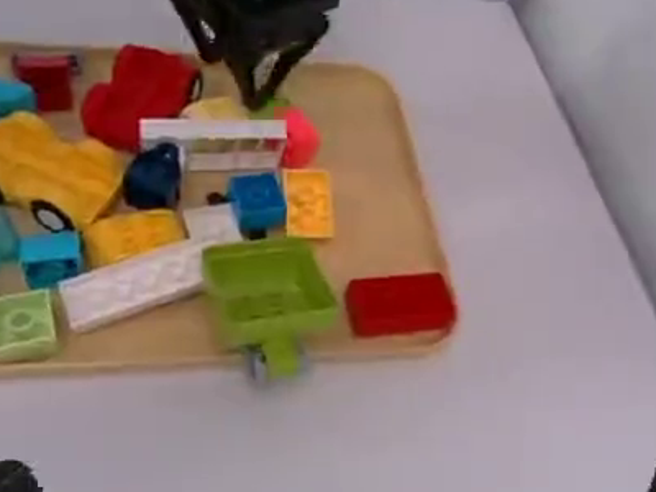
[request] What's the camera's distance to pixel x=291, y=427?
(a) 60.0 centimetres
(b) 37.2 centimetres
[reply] (b) 37.2 centimetres
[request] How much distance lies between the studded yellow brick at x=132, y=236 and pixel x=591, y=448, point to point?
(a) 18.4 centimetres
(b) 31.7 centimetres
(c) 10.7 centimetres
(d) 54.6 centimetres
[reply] (b) 31.7 centimetres
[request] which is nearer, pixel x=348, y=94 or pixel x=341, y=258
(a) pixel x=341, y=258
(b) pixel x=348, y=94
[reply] (a) pixel x=341, y=258
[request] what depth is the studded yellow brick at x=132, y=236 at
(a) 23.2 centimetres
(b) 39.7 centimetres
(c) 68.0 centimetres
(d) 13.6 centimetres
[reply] (b) 39.7 centimetres
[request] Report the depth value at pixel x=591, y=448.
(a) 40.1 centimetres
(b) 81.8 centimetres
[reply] (a) 40.1 centimetres
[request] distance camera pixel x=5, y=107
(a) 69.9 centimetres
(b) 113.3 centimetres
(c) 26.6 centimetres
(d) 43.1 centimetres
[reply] (d) 43.1 centimetres
